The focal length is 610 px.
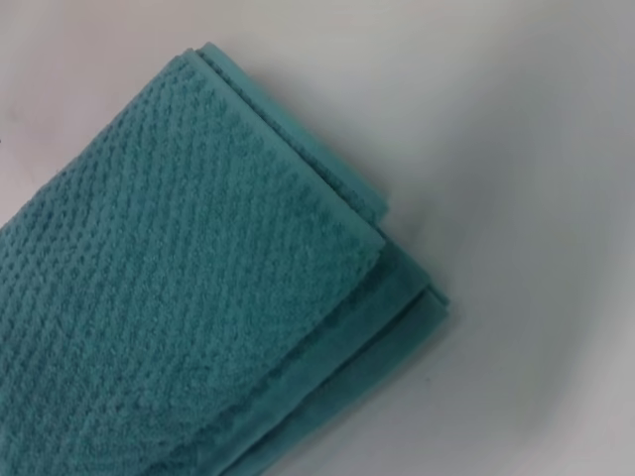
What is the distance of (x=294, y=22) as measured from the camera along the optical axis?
0.271 meters

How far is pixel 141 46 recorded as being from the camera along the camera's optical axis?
0.285 m

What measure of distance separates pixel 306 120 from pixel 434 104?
0.054 meters

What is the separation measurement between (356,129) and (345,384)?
106 millimetres

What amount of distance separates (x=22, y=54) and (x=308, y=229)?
0.169 meters

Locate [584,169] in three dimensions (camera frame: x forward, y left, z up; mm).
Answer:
(244, -111, 25)

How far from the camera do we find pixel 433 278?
0.817 feet

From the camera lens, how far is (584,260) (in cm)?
24.1

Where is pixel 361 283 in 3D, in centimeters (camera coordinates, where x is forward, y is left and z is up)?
(24.6, -2.4, -2.0)

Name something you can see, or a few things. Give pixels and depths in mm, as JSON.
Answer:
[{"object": "towel", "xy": [180, 288], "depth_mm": 259}]

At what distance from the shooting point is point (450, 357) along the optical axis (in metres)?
0.245

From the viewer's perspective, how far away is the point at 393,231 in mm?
254

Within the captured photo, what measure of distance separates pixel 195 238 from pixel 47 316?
7.3 cm

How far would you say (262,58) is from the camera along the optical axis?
27.1 centimetres

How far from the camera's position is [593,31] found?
9.78 inches
